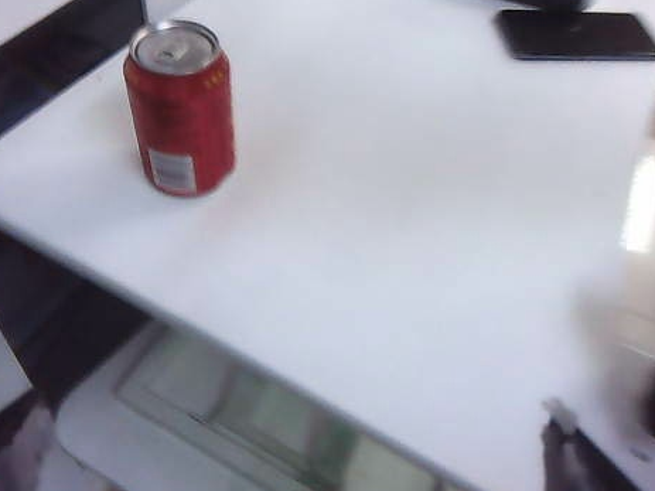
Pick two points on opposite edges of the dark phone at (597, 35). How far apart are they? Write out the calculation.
Physical size ≈ 15.5 cm
Endpoints: (501, 35), (652, 36)
Size in the image = √((652 - 501)² + (36 - 35)²) = 151 px
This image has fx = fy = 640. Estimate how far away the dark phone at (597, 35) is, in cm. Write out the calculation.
Depth = focal length · physical size / size in the image = 640 · 15.5 / 151 = 65.7 cm
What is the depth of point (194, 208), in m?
0.451
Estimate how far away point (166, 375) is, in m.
0.762
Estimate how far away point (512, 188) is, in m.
0.497
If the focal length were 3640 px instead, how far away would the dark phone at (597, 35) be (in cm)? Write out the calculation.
Depth = focal length · physical size / size in the image = 3640 · 15.5 / 151 = 373.6 cm
